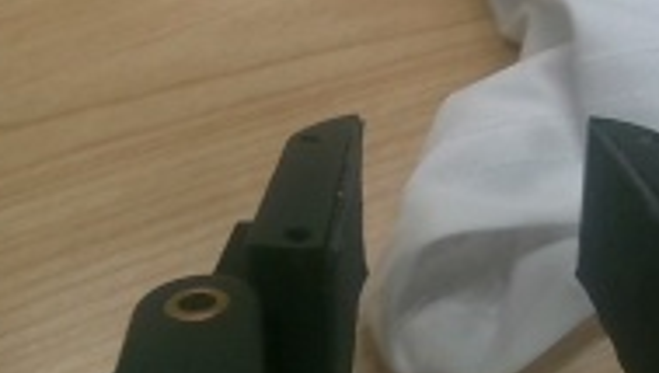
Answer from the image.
[INFO] the spot at (22, 85) camera depth (cm): 14.9
[INFO] viewer distance to the spot at (67, 67) (cm): 15.0
[INFO] closest between the spot at (235, 353) and the spot at (566, 78): spot at (235, 353)
